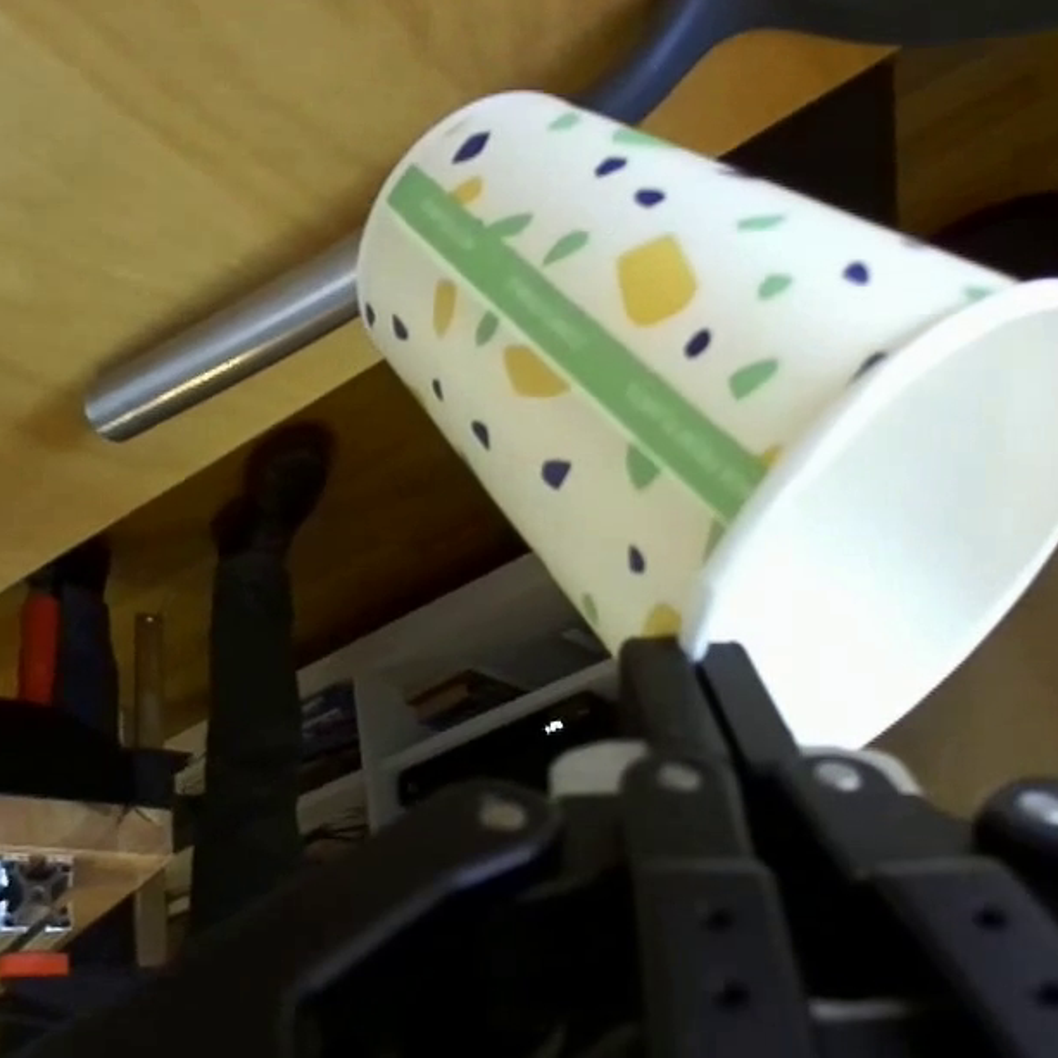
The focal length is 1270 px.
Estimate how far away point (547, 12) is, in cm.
32.5
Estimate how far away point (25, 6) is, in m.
0.299
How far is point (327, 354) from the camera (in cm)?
41.7
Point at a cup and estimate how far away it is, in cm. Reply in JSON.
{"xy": [779, 421], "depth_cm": 15.1}
